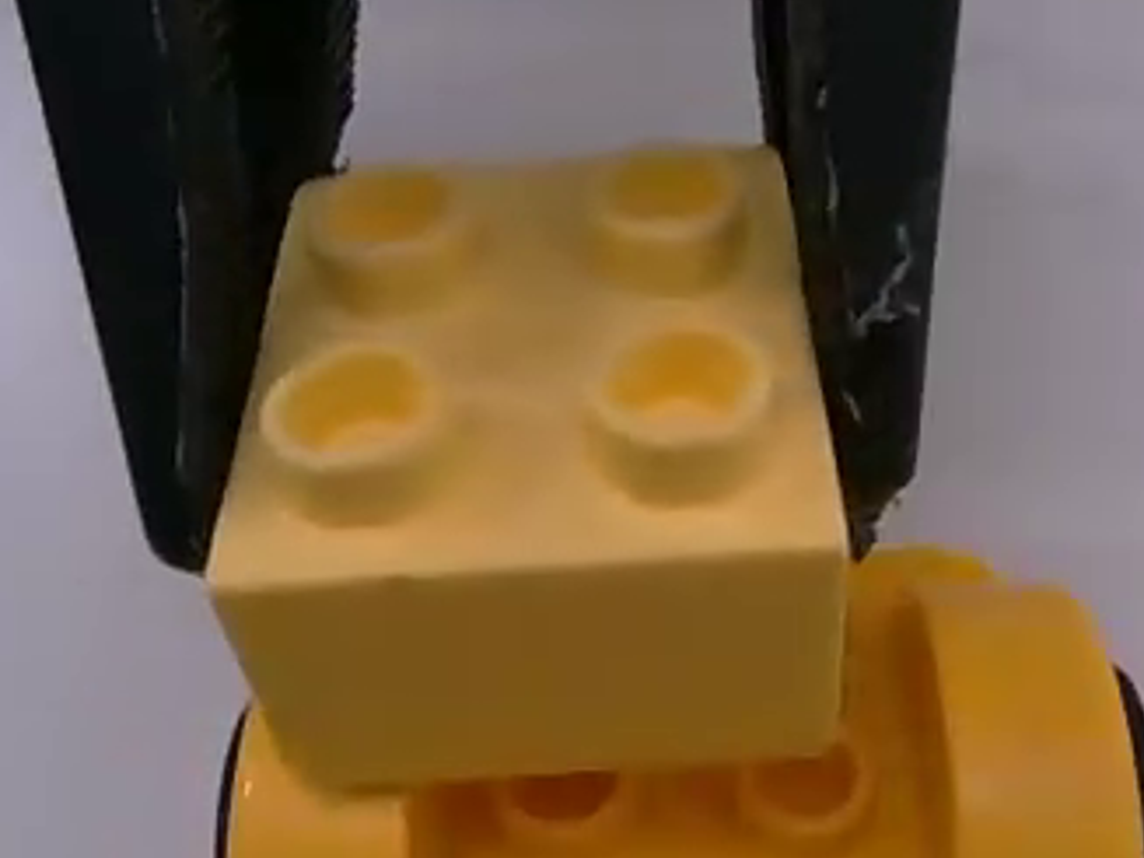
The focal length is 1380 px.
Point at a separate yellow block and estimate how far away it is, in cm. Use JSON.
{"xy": [533, 534], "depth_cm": 7.3}
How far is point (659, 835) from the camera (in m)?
0.09
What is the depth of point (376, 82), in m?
0.20
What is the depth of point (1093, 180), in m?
0.17
